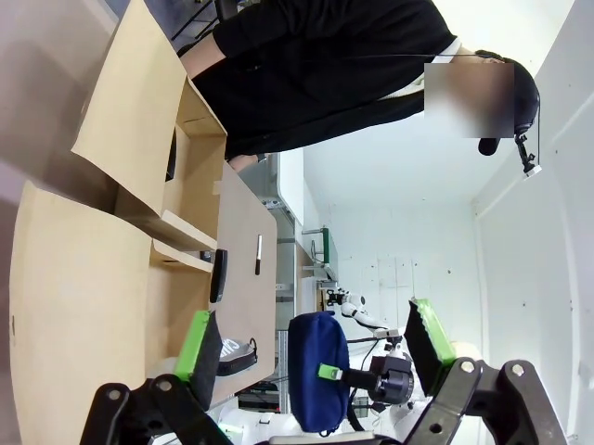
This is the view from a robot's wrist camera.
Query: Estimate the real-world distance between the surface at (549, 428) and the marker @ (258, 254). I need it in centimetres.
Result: 103.7
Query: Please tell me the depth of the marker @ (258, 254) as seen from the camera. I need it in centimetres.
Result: 107.8
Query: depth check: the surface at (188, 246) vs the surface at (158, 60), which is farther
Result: surface at (188, 246)
